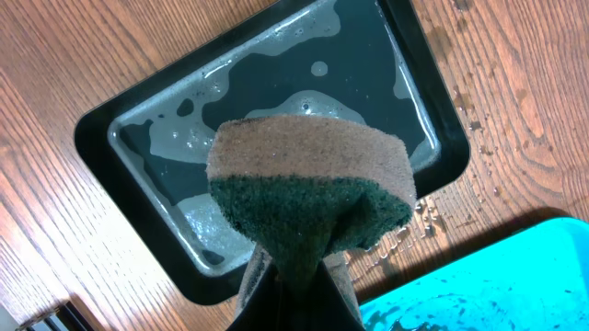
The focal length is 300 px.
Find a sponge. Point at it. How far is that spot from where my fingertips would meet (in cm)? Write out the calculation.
Where the fingertips would meet: pixel (292, 272), depth ≈ 9.5 cm
Sponge: pixel (311, 185), depth ≈ 6.8 cm
Forward = object depth - fingertip depth = 6.8 - 9.5 = -2.7 cm
Right of the fingertips ≈ 0.5 cm
Down from the fingertips ≈ -2.9 cm
Total distance = √(forward² + right² + down²) = √((-2.7)² + 0.5² + (-2.9)²) = 4.0 cm
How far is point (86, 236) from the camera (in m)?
0.282
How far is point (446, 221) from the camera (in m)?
0.296
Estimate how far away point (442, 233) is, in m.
0.299
